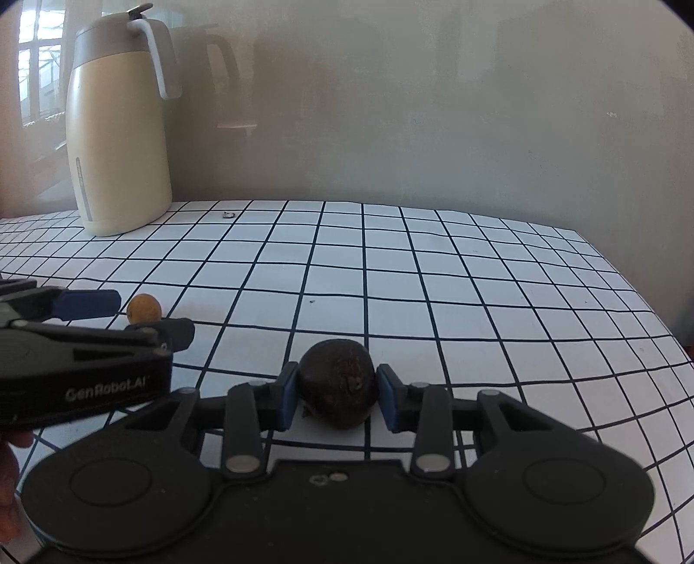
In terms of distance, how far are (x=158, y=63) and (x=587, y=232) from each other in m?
0.646

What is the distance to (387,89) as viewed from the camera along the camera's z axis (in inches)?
13.36

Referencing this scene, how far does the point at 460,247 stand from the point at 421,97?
19.9 cm

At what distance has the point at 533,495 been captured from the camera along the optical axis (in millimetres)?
42

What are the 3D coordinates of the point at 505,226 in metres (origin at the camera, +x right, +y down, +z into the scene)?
(0.220, -0.092, 0.385)

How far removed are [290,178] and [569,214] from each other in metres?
0.431

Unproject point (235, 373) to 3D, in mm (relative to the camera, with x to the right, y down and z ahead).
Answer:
(-62, 46, 179)

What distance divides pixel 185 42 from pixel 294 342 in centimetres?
42.1

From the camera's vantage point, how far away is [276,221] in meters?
0.348

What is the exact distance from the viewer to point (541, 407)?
0.160 metres

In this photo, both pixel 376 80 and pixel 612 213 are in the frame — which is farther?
pixel 612 213

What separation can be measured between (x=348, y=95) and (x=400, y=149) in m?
0.098

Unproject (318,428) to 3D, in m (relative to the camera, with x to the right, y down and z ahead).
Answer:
(-0.011, 0.067, 0.153)

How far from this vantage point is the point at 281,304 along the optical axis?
23.3 cm

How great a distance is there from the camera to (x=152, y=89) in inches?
10.71

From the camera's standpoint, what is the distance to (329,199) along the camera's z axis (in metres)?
0.427

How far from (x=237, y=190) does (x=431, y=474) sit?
1.447 ft

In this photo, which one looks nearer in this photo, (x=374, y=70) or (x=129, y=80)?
(x=129, y=80)

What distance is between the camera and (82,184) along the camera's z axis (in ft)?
0.887

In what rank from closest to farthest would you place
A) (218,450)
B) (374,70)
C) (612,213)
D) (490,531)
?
(490,531), (218,450), (374,70), (612,213)

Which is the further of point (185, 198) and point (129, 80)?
point (185, 198)

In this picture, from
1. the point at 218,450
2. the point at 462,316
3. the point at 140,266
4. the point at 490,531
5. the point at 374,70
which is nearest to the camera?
the point at 490,531

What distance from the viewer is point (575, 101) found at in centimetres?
30.7
